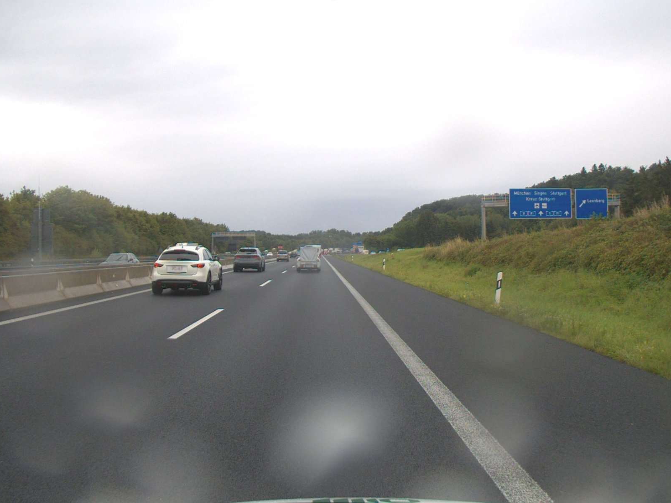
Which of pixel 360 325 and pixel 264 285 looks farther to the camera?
pixel 264 285

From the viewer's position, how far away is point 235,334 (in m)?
12.7

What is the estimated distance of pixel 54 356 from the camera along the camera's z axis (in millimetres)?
9803

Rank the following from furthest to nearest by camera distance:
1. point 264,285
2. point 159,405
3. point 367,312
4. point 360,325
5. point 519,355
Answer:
point 264,285 → point 367,312 → point 360,325 → point 519,355 → point 159,405

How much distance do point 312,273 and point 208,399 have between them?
41286 millimetres

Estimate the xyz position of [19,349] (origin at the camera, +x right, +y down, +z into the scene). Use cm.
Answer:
(-490, 145, 1046)

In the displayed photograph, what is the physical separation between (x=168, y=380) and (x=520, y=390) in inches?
161

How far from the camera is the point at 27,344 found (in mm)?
10932

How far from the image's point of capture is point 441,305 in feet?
65.2

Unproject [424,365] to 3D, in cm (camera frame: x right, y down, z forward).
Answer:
(123, 150, 938)

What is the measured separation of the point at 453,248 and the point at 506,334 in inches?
1453

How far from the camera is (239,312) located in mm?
16944

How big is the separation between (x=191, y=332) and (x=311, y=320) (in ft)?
10.8

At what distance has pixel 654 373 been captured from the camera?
28.7ft

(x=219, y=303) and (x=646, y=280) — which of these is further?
(x=219, y=303)

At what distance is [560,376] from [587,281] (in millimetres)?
13342

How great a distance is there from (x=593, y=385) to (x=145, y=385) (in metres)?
5.19

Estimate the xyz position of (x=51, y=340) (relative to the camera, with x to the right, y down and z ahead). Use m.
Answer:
(-4.81, 1.44, 11.44)

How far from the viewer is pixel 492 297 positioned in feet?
72.6

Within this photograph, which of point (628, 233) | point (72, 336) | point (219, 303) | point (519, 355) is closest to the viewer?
point (519, 355)

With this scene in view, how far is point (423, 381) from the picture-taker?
8.07 metres

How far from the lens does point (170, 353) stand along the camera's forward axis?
33.2 ft

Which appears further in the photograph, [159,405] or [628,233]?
[628,233]
